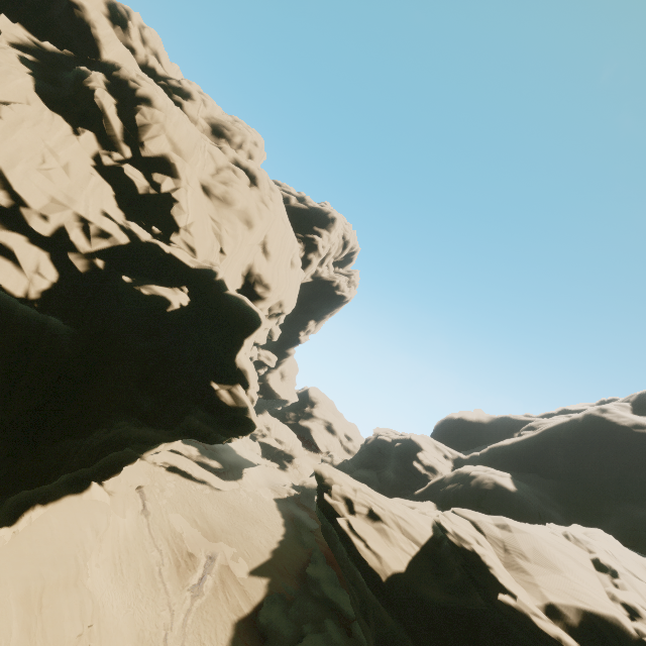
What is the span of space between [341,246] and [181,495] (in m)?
44.1

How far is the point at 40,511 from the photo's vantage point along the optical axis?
23438 millimetres

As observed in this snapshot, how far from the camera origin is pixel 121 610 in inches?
945

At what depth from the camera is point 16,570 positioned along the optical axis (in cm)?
1861

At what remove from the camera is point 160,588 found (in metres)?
27.4

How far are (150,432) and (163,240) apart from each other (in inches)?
407

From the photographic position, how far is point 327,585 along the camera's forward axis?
34219mm

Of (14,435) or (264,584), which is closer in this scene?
(14,435)

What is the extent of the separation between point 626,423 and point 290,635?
1870 inches

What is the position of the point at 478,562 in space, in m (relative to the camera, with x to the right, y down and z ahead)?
(7.45, 11.45, 15.42)

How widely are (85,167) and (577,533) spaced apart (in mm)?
33837

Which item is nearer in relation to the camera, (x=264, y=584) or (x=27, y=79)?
(x=27, y=79)

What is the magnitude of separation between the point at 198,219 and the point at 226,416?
463 inches

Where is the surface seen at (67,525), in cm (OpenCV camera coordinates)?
(-1878, 1485, 2370)

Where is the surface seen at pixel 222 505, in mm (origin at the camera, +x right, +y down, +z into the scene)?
(-12651, 22950, 40688)

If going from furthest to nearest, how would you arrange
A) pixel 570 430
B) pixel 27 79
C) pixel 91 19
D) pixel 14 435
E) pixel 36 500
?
pixel 570 430
pixel 91 19
pixel 36 500
pixel 27 79
pixel 14 435

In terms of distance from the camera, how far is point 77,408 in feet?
44.1

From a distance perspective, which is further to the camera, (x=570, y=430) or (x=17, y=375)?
(x=570, y=430)

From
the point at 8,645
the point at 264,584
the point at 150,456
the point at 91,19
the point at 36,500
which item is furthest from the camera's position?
the point at 150,456

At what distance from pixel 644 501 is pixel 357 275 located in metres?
50.0

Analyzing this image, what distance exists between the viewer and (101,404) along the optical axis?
13297 millimetres

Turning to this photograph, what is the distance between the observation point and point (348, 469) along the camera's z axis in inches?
2233

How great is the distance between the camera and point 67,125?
17.6m
